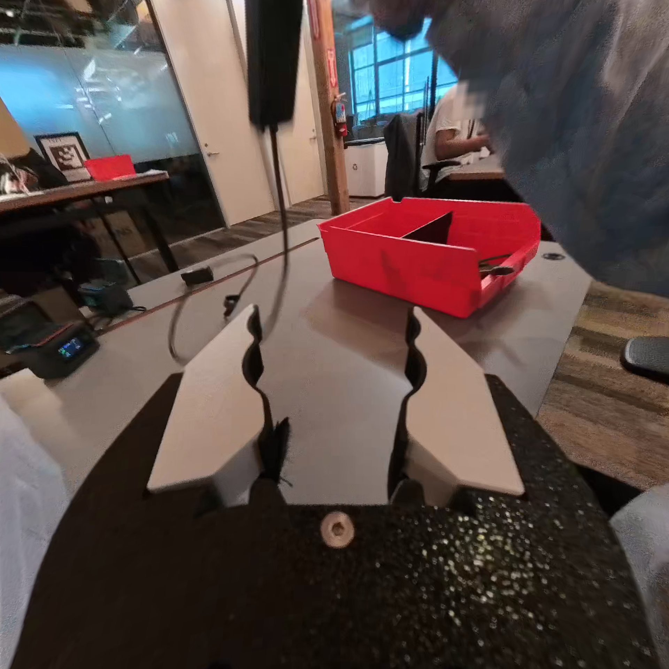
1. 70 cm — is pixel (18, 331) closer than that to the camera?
yes
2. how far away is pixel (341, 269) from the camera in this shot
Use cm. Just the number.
51.4
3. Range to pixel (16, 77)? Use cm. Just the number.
241.5
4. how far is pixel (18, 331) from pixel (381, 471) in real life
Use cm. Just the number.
50.5
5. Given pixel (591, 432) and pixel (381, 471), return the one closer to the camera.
pixel (381, 471)
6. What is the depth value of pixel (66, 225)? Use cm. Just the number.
134.5
